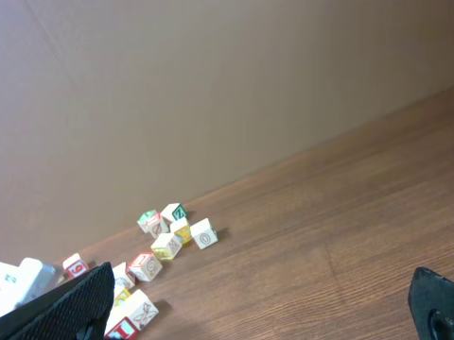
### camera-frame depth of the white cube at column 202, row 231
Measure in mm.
461 mm.

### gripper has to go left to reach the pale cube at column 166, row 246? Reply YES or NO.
YES.

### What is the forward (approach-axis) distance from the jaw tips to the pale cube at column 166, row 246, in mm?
308 mm.

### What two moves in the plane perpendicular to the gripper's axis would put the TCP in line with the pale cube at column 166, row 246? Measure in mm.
Left by 149 mm and down by 233 mm.

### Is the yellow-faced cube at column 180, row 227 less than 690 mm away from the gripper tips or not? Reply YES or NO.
YES.

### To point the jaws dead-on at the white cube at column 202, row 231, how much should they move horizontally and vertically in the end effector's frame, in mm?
Left by 91 mm and down by 206 mm.

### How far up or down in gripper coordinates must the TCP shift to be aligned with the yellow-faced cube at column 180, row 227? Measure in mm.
Down by 220 mm.

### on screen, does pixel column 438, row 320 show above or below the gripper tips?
Below.

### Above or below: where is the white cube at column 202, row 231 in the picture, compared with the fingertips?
Above.

